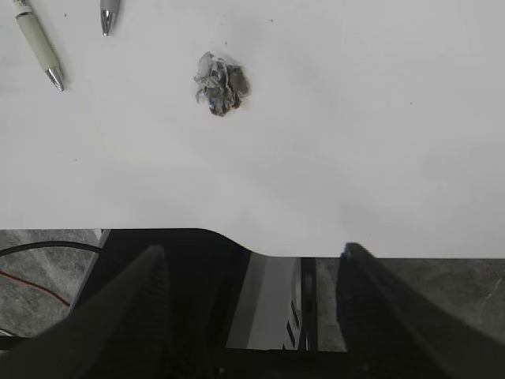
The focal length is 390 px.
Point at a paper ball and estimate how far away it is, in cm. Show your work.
Pixel: (219, 83)
Opposite edges: (206, 100), (234, 62)
Span in the image = sqrt((234 - 206)**2 + (100 - 62)**2) = 47 px
Real span ~ 3.2 cm
Depth = focal length * real span / span in the image = 390 * 3.2 / 47 = 26.6 cm
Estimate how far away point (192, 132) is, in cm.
28.4
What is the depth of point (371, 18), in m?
0.247
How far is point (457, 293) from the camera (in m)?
1.050
